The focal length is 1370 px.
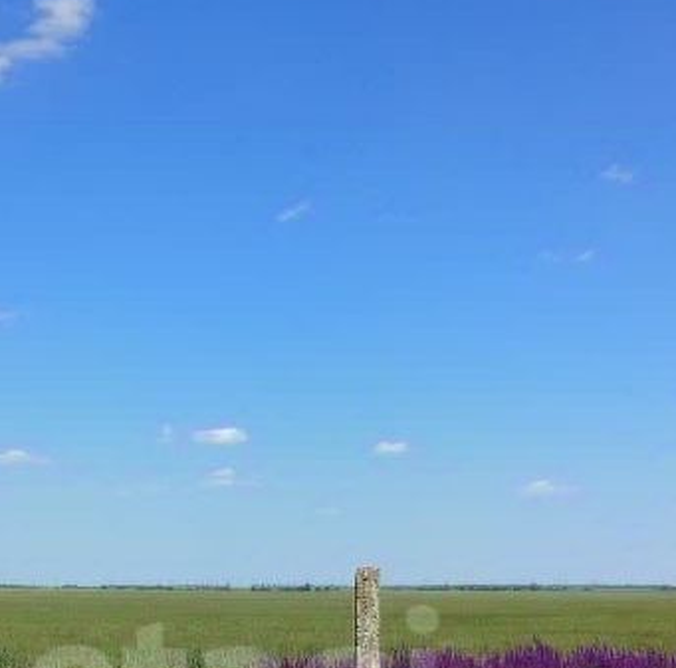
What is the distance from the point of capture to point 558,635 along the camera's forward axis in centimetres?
4710

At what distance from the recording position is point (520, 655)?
1035 inches

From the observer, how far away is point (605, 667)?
83.1 feet

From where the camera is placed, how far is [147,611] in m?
77.1

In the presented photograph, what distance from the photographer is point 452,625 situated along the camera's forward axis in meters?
59.9

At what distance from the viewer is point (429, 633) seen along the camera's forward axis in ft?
165

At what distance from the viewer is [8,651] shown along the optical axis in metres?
31.3

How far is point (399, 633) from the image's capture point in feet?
157

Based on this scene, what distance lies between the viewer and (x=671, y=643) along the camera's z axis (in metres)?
41.8
